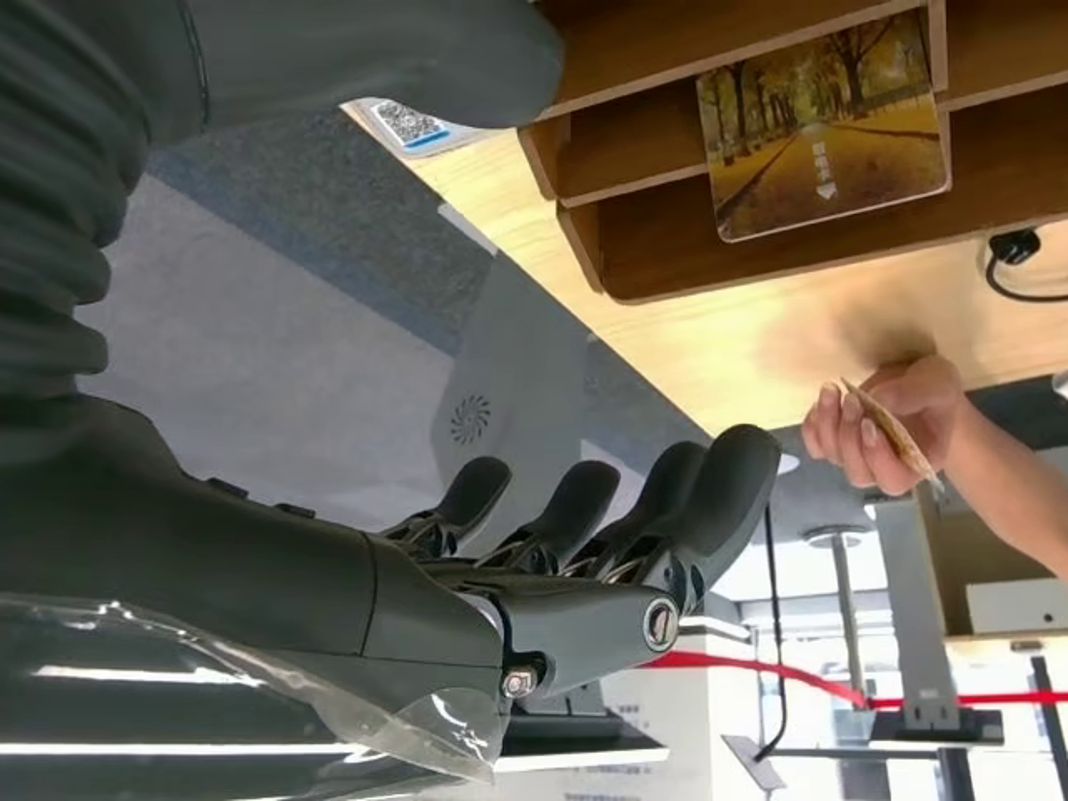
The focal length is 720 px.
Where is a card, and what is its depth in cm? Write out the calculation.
Location: (821, 132)
Edge pixels: (708, 153), (933, 100)
Size in pixels = sqrt((933 - 708)^2 + (153 - 100)^2) = 231 px
Physical size ≈ 5.3 cm
Depth = focal length * physical size / size in pixels = 720 * 5.3 / 231 = 16.5 cm
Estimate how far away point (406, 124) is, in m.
0.289
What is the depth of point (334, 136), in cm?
134.2
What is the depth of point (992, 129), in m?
0.188
